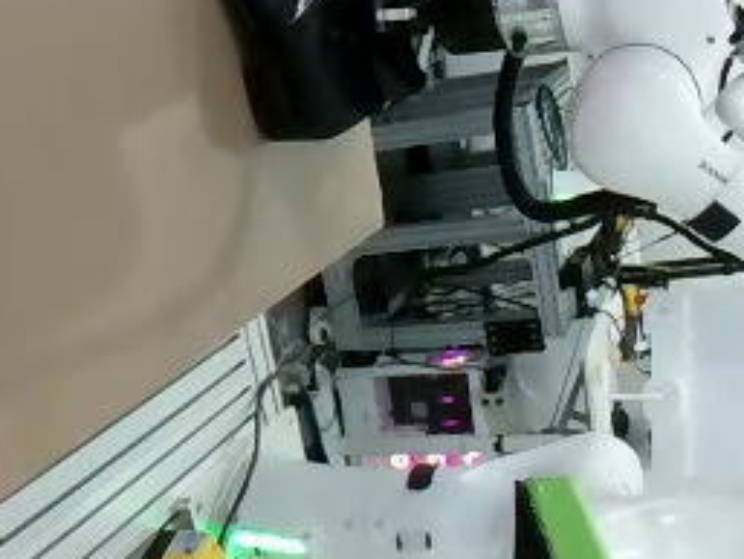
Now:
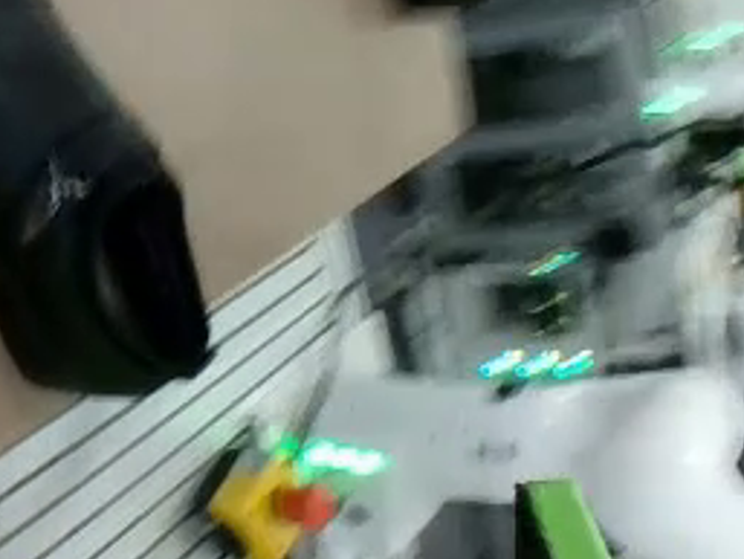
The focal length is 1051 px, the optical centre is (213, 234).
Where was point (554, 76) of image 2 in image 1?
[458, 170]
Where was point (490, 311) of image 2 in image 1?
[387, 411]
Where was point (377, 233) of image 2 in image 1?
[288, 331]
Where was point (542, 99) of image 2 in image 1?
[446, 194]
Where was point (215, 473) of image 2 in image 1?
[150, 555]
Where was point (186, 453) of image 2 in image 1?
[120, 538]
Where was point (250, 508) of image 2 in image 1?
out of view
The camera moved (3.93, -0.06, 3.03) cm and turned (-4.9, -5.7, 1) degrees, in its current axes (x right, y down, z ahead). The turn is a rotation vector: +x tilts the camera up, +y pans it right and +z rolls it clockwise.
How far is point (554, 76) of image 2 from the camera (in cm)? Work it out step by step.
Match in image 1: (458, 170)
Lens distortion: too large to triangulate
Depth ≈ 276.1 cm
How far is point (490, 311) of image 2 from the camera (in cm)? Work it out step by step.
Match in image 1: (387, 411)
Lens distortion: small
Without the rotation = (387, 411) rotated by (4.9, 5.7, -1) degrees = (497, 318)
Parallax in x = 497 - 490 = 7 px, too small to triangulate
Depth ≈ 288.8 cm
